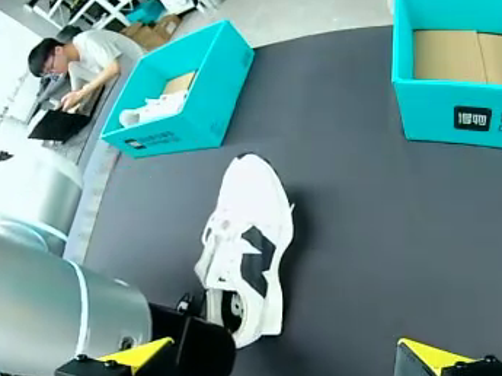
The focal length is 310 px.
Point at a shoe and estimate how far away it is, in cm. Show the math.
Position in the image: (246, 238)
Edges: (204, 245), (283, 255)
Span in the image = √((283 - 204)² + (255 - 245)²) = 80 px
Physical span ≈ 11.6 cm
Distance from the camera = focal length · physical span / span in the image = 310 · 11.6 / 80 = 45.0 cm
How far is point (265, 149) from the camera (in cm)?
59.5
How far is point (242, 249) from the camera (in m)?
0.412
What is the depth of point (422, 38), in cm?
49.5
